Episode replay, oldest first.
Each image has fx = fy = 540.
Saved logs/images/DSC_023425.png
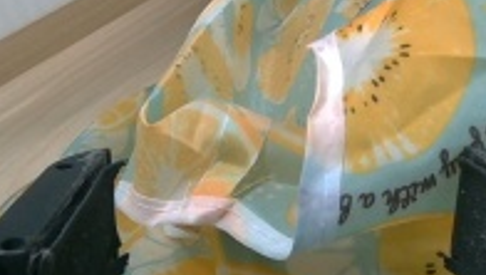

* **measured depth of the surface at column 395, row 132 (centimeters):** 10.2
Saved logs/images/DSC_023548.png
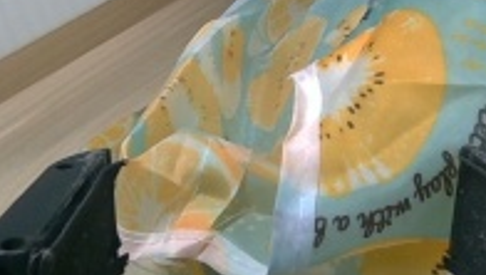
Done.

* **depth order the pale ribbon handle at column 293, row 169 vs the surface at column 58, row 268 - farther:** pale ribbon handle at column 293, row 169
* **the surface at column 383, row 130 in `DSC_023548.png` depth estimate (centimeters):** 9.8
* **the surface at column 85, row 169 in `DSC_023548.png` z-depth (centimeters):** 9.2
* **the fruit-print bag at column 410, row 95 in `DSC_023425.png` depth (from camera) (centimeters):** 9.7
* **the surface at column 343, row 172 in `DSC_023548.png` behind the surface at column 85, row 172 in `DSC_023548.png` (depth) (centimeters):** 2.4
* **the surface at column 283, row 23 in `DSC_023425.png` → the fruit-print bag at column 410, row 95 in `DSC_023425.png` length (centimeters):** 12.7
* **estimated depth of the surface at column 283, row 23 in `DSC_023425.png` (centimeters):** 21.8
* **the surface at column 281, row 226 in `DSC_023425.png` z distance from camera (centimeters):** 12.5
